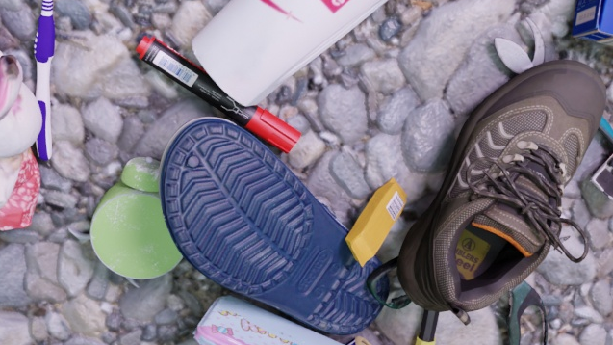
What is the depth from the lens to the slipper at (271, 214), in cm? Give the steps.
Edges: (169, 144), (358, 332)
Real span across the view ≈ 22.1 cm
Span in the image = √((358 - 169)² + (332 - 144)²) = 267 px
Focal length ≈ 880 px
Distance = focal length · real span / span in the image = 880 · 22.1 / 267 = 72.8 cm
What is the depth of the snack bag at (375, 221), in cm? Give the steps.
Edges: (400, 185), (354, 259)
Real span across the view ≈ 7.3 cm
Span in the image = √((400 - 354)² + (259 - 185)²) = 87 px
Distance = focal length · real span / span in the image = 880 · 7.3 / 87 = 73.8 cm
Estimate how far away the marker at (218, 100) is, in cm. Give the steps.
Edges: (138, 40), (295, 145)
Real span across the view ≈ 15.2 cm
Span in the image = √((295 - 138)² + (145 - 40)²) = 189 px
Distance = focal length · real span / span in the image = 880 · 15.2 / 189 = 70.8 cm
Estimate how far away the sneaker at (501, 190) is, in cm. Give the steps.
Edges: (591, 68), (461, 321)
Real span across the view ≈ 21.7 cm
Span in the image = √((591 - 461)² + (321 - 68)²) = 284 px
Distance = focal length · real span / span in the image = 880 · 21.7 / 284 = 67.2 cm
